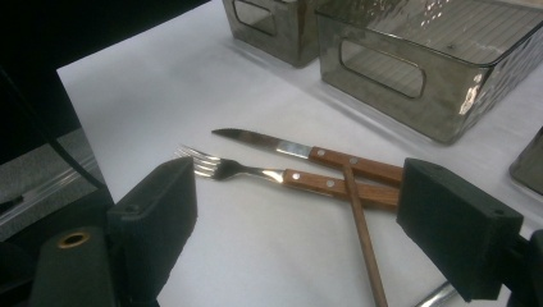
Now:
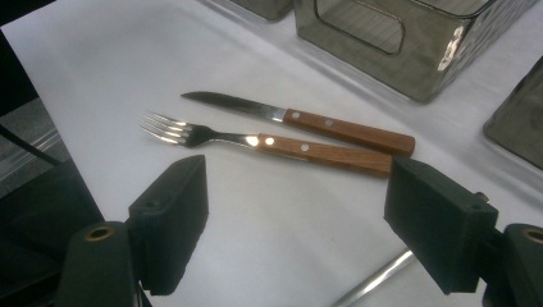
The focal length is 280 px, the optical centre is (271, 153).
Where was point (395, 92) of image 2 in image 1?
[417, 134]
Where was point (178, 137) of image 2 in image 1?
[209, 170]
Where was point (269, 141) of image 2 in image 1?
[295, 176]
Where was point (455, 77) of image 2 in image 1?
[476, 120]
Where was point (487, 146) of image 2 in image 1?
[515, 188]
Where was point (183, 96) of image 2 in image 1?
[214, 132]
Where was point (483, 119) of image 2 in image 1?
[508, 161]
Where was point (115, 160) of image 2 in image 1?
hidden
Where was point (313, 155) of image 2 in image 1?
[338, 191]
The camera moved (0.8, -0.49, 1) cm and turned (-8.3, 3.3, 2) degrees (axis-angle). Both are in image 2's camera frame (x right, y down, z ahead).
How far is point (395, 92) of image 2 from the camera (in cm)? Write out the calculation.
Match in image 1: (417, 134)
Lens distortion: small
With the camera's turn undone = (417, 134) rotated by (8.3, -3.3, -2) degrees = (398, 89)
Parallax in x = 398 - 395 = 3 px, too small to triangulate
Depth by eye ≈ 23.0 cm
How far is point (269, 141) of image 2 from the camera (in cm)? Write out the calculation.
Match in image 1: (295, 176)
Lens distortion: small
With the camera's turn undone = (295, 176) rotated by (8.3, -3.3, -2) degrees = (279, 135)
Parallax in x = 279 - 269 = 10 px
Pixels from centre = 279 - 271 = 8 px
Depth = (focal length * move right - pixels from centre * move ahead) / parallax = (280 * 0.8 - 8 * 1) / 10 = (224 - 8) / 10 = 216 / 10 = 21.6 cm
